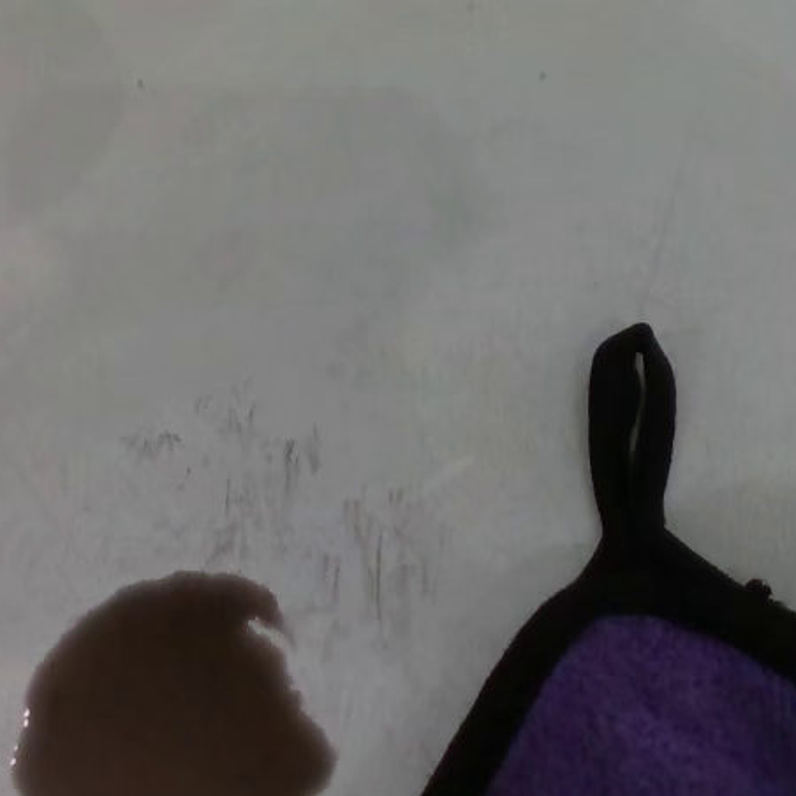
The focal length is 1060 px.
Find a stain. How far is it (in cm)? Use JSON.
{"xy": [169, 714], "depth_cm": 20.2}
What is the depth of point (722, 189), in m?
0.247
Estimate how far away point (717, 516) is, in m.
0.218
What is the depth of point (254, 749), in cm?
20.0
